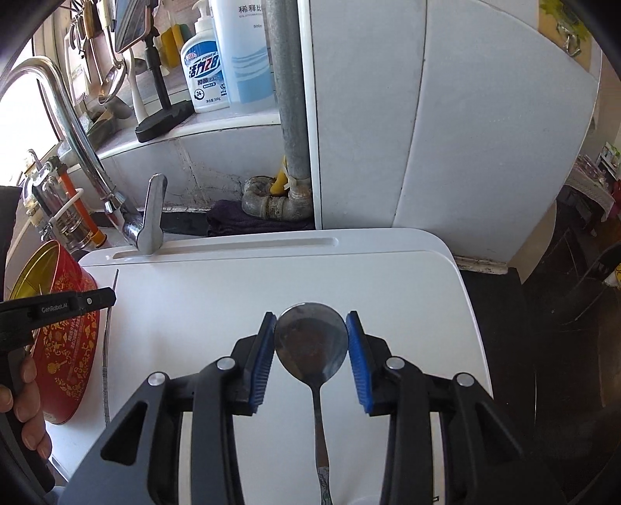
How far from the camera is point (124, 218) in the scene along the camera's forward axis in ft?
0.824

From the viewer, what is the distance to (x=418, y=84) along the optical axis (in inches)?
5.31

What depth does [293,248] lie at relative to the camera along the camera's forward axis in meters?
0.251

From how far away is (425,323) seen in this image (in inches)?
7.37

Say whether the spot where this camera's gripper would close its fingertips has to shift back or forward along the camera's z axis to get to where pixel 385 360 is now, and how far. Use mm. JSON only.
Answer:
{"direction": "back", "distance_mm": 50}

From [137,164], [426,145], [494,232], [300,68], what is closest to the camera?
[300,68]

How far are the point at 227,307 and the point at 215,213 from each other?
16.7 centimetres

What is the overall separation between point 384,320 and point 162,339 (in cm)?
21.1

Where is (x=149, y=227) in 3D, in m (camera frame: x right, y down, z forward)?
(-0.203, -0.038, 0.242)

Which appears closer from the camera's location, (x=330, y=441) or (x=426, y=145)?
(x=330, y=441)

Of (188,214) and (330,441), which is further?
(188,214)

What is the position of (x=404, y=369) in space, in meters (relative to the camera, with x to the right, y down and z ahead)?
(0.031, 0.038, 0.071)

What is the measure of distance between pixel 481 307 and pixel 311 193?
265 millimetres

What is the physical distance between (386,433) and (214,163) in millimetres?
373

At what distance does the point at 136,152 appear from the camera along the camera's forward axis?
0.292m

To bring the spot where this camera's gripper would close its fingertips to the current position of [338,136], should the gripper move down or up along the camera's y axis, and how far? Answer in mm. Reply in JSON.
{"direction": "up", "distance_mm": 145}

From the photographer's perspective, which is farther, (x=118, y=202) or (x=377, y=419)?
(x=118, y=202)

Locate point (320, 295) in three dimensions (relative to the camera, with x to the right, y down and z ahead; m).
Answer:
(0.007, 0.033, 0.213)

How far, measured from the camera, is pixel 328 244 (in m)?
0.251

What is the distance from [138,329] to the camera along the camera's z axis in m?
0.196

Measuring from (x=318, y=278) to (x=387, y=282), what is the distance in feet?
0.216

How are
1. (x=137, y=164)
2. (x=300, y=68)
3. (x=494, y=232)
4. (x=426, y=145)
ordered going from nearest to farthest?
1. (x=300, y=68)
2. (x=426, y=145)
3. (x=494, y=232)
4. (x=137, y=164)

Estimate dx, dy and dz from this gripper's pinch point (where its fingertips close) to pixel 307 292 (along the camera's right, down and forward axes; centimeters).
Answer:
(-0.6, -0.5, 8.6)

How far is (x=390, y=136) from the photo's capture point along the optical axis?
0.180 m

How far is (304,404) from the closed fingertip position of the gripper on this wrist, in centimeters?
7.7

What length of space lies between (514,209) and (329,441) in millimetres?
296

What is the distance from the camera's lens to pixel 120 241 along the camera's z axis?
1.135ft
